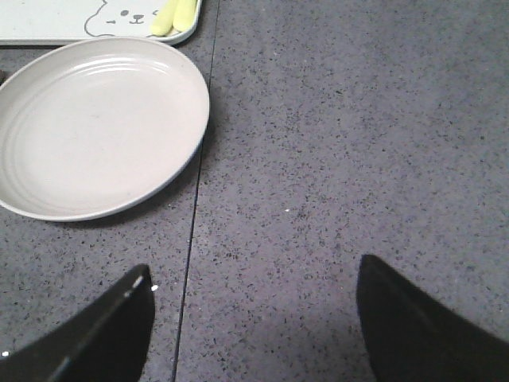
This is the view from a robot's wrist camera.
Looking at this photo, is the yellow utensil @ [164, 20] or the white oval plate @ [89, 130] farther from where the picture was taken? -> The yellow utensil
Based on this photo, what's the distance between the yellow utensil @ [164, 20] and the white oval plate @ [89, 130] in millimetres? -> 158 millimetres
